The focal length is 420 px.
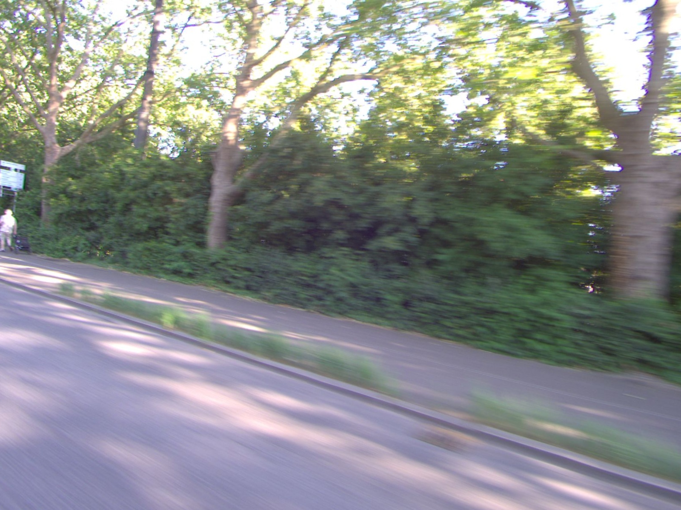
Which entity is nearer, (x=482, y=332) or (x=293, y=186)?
(x=482, y=332)

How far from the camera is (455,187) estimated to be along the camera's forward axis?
9479 millimetres

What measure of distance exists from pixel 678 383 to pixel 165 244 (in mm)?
13971

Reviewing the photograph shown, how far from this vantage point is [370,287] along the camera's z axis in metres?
10.0

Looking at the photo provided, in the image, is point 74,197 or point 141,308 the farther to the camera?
point 74,197

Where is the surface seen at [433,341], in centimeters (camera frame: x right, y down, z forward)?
(191, 172, 864)

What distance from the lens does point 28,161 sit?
2080cm

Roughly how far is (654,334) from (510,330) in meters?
2.27

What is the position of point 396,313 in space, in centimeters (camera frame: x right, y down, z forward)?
(126, 130, 958)

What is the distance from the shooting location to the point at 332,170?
11973 mm

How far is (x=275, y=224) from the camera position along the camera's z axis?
37.9 ft

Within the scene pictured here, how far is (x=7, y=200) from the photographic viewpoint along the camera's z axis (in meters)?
21.7

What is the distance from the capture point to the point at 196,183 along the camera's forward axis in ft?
45.6

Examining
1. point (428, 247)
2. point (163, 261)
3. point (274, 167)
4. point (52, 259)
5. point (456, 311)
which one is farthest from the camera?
point (52, 259)

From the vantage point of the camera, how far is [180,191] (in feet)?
46.1

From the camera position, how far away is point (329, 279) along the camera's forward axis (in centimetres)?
1028

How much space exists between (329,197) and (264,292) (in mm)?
3210

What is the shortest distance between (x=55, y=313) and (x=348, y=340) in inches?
209

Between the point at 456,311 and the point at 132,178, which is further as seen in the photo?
the point at 132,178

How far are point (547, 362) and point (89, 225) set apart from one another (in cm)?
1741

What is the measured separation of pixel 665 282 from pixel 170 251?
13.0 meters

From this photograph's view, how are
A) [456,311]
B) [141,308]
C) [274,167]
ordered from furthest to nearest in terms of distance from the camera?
[274,167], [456,311], [141,308]

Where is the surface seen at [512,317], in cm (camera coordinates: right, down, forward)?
(352, 124, 865)
